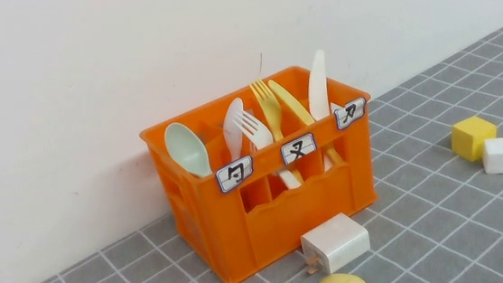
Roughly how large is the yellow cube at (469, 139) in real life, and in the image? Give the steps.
Real size ≈ 5.0 cm
Edge pixels: (461, 156), (481, 119)
Apparent size = sqrt((481 - 461)^2 + (156 - 119)^2) = 42 px
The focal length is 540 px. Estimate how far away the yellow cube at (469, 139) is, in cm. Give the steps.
Depth = focal length * real size / apparent size = 540 * 5.0 / 42 = 64.3 cm
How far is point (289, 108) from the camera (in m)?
0.56
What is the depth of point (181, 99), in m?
0.64
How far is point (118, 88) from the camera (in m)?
0.59
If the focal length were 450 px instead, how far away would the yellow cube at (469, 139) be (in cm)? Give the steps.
Depth = focal length * real size / apparent size = 450 * 5.0 / 42 = 53.6 cm
